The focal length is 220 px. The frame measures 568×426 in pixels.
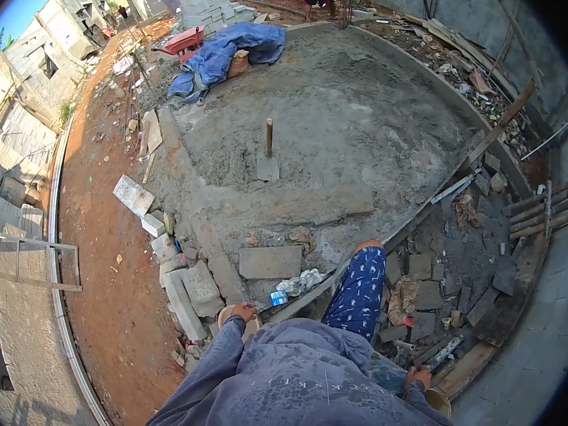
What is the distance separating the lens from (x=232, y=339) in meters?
0.516

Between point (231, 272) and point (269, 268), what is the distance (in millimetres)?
266

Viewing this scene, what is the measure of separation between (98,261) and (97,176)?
4.131 ft

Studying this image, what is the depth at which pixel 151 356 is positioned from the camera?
134.6 cm

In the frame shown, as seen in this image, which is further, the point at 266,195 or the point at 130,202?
the point at 130,202

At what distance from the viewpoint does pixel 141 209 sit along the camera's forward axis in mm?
1765

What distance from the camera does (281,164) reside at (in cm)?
167.8

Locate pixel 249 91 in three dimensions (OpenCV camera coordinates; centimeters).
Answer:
(-35.1, -131.0, 207.3)

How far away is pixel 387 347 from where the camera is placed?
1.246 metres

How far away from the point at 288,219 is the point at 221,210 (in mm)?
468

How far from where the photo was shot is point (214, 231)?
58.70 inches

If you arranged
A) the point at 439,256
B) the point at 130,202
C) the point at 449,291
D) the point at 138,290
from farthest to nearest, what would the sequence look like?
the point at 130,202
the point at 138,290
the point at 439,256
the point at 449,291

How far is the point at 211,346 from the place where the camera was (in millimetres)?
483

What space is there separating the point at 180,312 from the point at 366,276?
1.329m

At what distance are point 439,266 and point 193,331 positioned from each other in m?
1.867

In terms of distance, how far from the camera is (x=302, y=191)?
1.529 metres

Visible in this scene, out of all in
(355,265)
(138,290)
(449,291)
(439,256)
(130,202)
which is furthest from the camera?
(130,202)

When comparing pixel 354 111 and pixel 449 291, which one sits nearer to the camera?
pixel 449 291

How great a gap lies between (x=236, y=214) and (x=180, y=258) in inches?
24.94

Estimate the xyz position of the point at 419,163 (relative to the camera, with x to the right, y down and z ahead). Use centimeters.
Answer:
(120.1, -44.3, 162.9)

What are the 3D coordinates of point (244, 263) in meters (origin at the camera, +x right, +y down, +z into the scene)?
(-0.258, 0.327, 1.384)

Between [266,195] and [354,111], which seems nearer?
[266,195]

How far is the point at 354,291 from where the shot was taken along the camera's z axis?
0.585 meters
